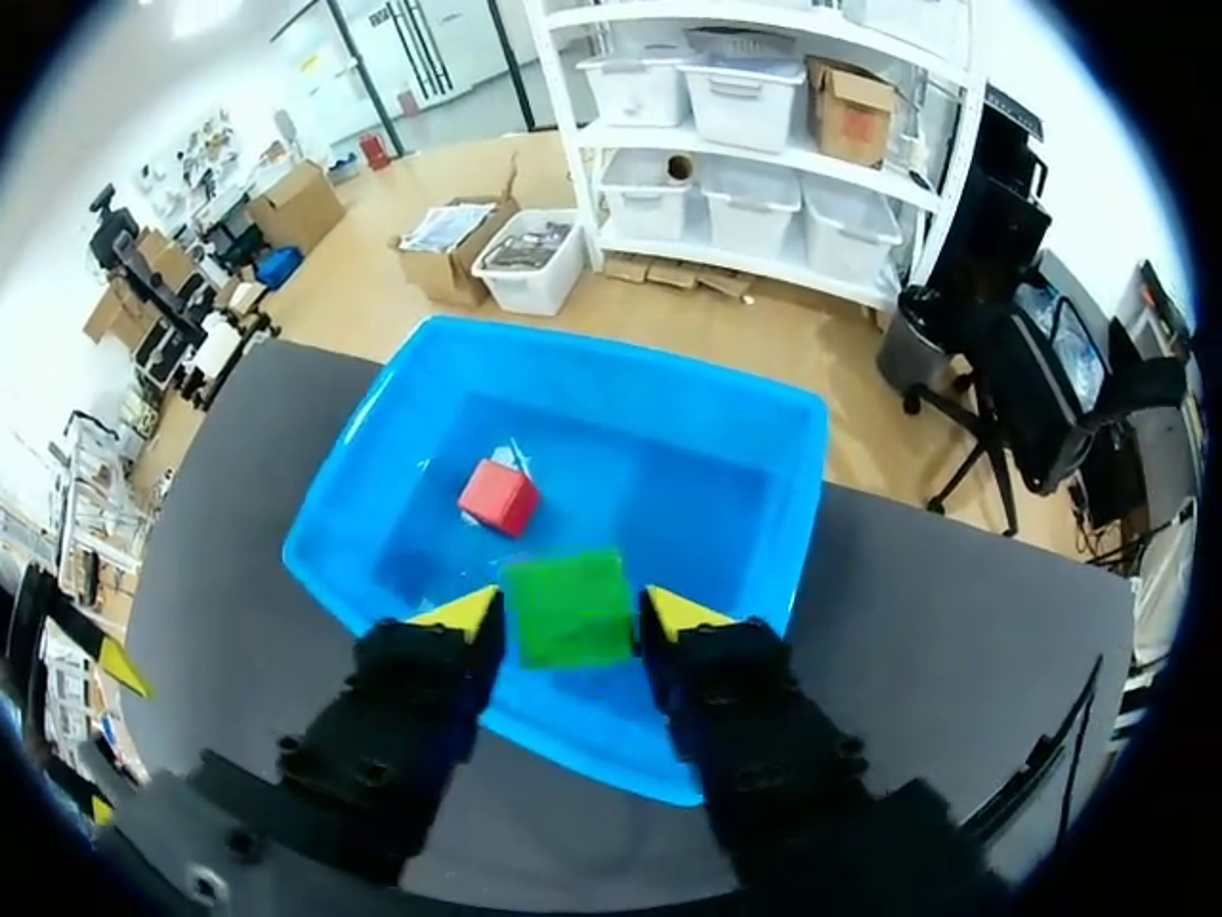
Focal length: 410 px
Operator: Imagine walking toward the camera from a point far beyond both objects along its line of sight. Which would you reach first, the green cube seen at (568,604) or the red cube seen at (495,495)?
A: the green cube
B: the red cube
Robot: B
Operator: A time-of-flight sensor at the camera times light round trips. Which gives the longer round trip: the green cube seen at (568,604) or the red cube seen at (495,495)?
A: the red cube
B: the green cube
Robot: A
